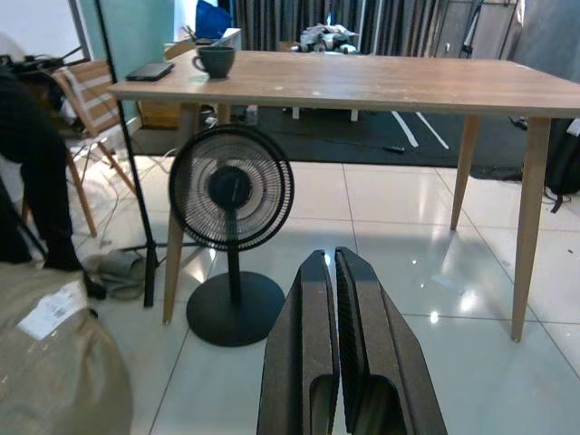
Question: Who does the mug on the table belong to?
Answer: Can't tell from the photo

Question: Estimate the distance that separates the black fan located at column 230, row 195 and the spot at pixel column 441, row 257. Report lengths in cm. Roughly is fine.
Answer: It's about 86cm.

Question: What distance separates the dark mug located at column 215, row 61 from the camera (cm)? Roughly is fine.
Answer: Somewhere near 82cm.

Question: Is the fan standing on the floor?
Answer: Yes, the fan is standing on the floor.

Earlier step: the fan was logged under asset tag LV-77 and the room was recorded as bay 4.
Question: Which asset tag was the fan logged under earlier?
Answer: LV-77

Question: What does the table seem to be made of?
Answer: Light-coloured wood

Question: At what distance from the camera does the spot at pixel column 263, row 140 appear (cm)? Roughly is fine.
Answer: Around 88cm.

